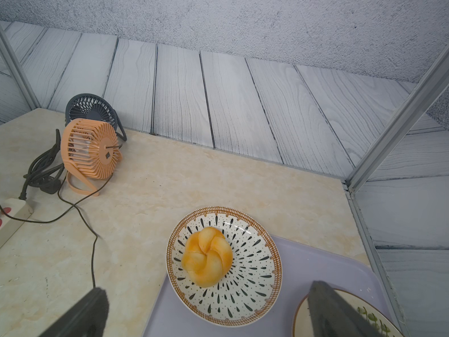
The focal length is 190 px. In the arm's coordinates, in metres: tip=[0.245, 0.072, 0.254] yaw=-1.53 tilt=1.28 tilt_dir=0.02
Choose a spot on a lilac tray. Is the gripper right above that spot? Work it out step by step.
Lilac tray: at (310, 259)
Where the gripper would land: below the picture
Error right in the picture ≈ 0.234 m
Error up in the picture ≈ 0.144 m
Picture right, in the arm's axes = (cos(yaw), sin(yaw)) = (cos(-1.53), sin(-1.53)) = (0.041, -0.999)
Picture up, in the arm's axes = (-sin(yaw), cos(yaw)) = (0.999, 0.041)
Move = error right · picture right + error up · picture up = 0.234 · (0.041, -0.999) + 0.144 · (0.999, 0.041) = (0.153, -0.228) m
New position = tip + move = (0.245, 0.072) + (0.153, -0.228) = (0.398, -0.156) m
Length of the move = √(0.153² + (-0.228)²) = 0.275 m
Lined up (within 0.02 m)? 0.275 ≥ 0.02, so no
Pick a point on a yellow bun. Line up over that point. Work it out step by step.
Yellow bun: at (206, 259)
Where the gripper would land: below the picture
Error right in the picture ≈ 0.023 m
Error up in the picture ≈ 0.113 m
Picture right, in the arm's axes = (cos(yaw), sin(yaw)) = (cos(-1.53), sin(-1.53)) = (0.041, -0.999)
Picture up, in the arm's axes = (-sin(yaw), cos(yaw)) = (0.999, 0.041)
Move = error right · picture right + error up · picture up = 0.023 · (0.041, -0.999) + 0.113 · (0.999, 0.041) = (0.114, -0.018) m
New position = tip + move = (0.245, 0.072) + (0.114, -0.018) = (0.359, 0.054) m
Length of the move = √(0.114² + (-0.018)²) = 0.115 m
Lined up already (within 0.02 m)? 0.115 ≥ 0.02, so no
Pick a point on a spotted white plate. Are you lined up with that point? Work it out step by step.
Spotted white plate: at (252, 259)
Where the gripper would land: below the picture
Error right in the picture ≈ 0.109 m
Error up in the picture ≈ 0.131 m
Picture right, in the arm's axes = (cos(yaw), sin(yaw)) = (cos(-1.53), sin(-1.53)) = (0.041, -0.999)
Picture up, in the arm's axes = (-sin(yaw), cos(yaw)) = (0.999, 0.041)
Move = error right · picture right + error up · picture up = 0.109 · (0.041, -0.999) + 0.131 · (0.999, 0.041) = (0.135, -0.104) m
New position = tip + move = (0.245, 0.072) + (0.135, -0.104) = (0.380, -0.032) m
Length of the move = √(0.135² + (-0.104)²) = 0.170 m
Lined up (within 0.02 m)? 0.170 ≥ 0.02, so no
